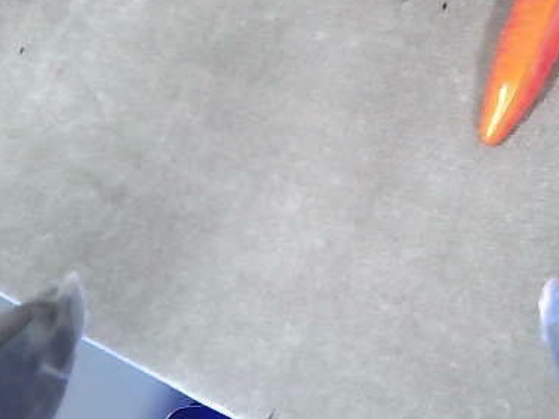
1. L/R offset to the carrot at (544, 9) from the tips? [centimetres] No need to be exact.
11 centimetres to the right
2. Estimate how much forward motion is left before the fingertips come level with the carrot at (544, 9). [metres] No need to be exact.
0.23 metres
